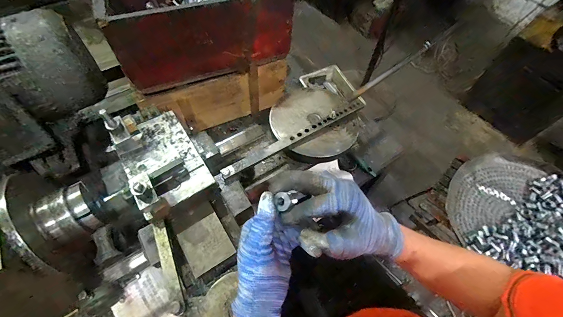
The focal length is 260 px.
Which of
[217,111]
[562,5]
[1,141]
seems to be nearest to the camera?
[1,141]

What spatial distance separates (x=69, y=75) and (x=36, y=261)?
0.374m

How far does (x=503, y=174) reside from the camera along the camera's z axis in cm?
73.0

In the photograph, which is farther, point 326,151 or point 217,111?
point 217,111

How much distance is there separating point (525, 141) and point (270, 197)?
224.4 centimetres

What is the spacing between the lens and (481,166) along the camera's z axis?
0.736 m

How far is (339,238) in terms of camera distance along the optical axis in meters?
0.259

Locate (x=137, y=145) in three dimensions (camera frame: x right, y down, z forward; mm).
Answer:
(-244, -21, 443)

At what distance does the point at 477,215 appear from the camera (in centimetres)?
67.3

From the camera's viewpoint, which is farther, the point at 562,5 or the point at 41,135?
the point at 562,5

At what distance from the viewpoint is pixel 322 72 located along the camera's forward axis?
77.0 cm

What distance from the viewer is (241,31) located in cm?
52.9

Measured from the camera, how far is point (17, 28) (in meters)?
0.466

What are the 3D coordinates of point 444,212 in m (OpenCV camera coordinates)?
(0.420, 0.140, 0.673)

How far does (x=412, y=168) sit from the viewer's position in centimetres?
161.0

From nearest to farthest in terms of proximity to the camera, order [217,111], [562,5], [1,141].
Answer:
1. [1,141]
2. [217,111]
3. [562,5]

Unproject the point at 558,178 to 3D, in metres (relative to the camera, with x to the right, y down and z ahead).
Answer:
(0.733, 0.052, 0.692)

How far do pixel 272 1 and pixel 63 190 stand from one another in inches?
18.22

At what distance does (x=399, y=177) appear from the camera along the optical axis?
1.672m

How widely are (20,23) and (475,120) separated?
216.4 centimetres

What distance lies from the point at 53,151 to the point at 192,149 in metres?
0.343

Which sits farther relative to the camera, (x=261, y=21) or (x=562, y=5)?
(x=562, y=5)

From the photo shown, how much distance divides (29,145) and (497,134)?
7.273 feet
